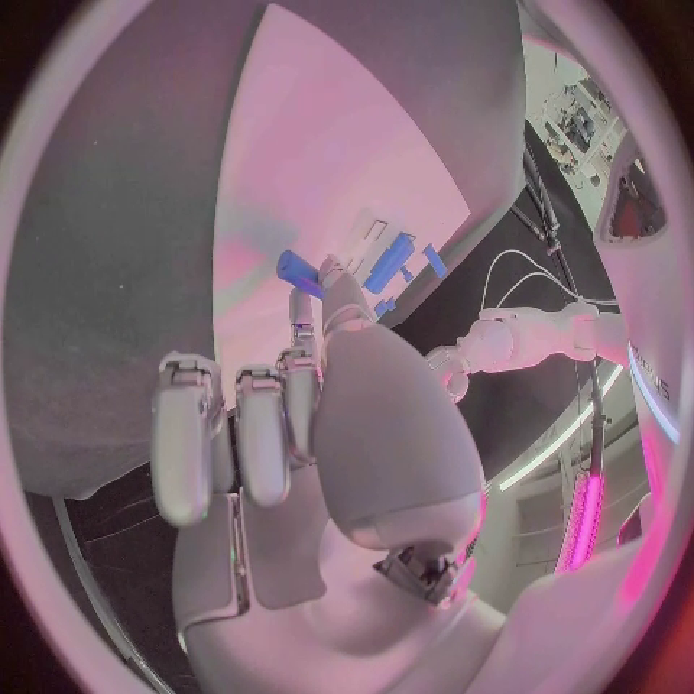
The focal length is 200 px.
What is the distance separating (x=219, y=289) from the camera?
4.54 inches

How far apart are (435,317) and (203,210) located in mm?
852

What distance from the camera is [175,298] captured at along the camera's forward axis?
3.87 inches

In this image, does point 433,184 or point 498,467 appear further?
point 498,467

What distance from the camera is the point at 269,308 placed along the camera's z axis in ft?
0.563

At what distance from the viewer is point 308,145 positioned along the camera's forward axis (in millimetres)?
78

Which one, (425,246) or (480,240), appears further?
(480,240)

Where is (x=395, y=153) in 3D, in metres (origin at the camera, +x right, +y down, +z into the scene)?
(0.039, -0.109, 0.110)

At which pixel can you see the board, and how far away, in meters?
[362,145], 0.093 meters

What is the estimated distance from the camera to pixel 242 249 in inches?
4.10

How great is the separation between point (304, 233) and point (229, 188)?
0.061 metres

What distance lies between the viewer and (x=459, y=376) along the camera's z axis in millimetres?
364

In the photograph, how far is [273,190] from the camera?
3.45 inches

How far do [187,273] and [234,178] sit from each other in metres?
0.057

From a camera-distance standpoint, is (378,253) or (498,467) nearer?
(378,253)

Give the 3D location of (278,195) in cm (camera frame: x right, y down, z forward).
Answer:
(-3.4, -6.6, 9.2)

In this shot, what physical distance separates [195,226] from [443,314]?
846 millimetres

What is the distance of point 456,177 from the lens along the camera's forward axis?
0.170 metres
